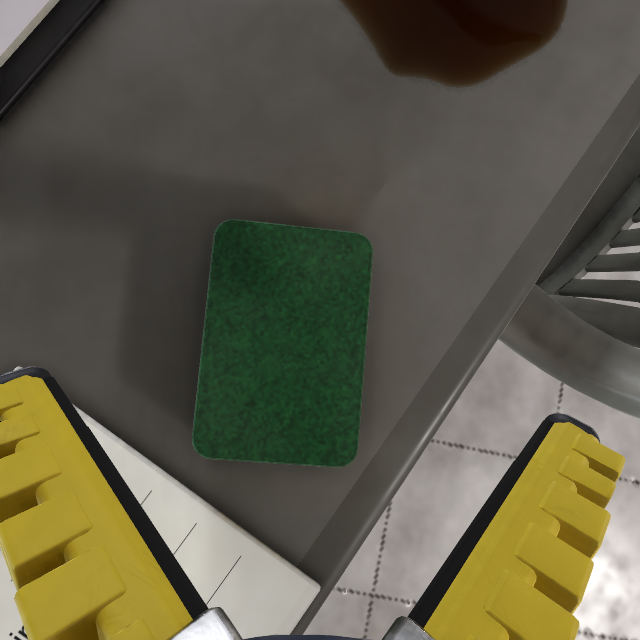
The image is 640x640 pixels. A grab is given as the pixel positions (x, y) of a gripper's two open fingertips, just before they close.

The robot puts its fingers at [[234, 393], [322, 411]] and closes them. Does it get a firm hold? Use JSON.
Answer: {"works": false, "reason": "too_narrow"}

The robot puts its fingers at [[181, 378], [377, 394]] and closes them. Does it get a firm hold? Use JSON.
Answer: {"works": true}

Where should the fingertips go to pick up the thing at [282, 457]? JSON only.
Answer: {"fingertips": [[184, 334], [381, 351]]}

